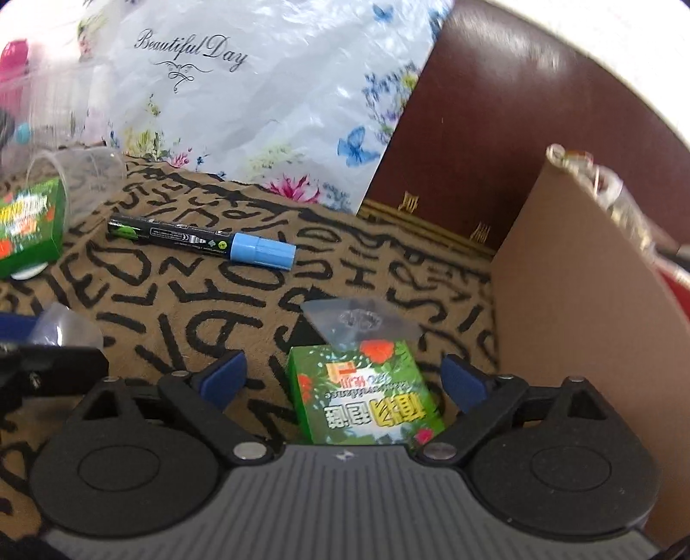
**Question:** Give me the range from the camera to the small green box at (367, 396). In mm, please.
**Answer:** Roughly 130 mm.

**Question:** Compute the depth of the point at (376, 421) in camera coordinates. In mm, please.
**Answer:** Maybe 122 mm.

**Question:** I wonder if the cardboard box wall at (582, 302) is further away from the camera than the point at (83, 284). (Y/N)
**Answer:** N.

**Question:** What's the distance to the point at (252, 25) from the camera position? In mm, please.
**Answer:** The depth is 211 mm.

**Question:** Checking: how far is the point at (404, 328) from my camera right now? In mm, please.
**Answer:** It's roughly 183 mm from the lens.

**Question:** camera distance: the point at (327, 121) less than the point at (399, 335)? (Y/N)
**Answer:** N.

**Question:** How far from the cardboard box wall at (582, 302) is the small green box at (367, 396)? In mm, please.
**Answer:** It's about 105 mm.

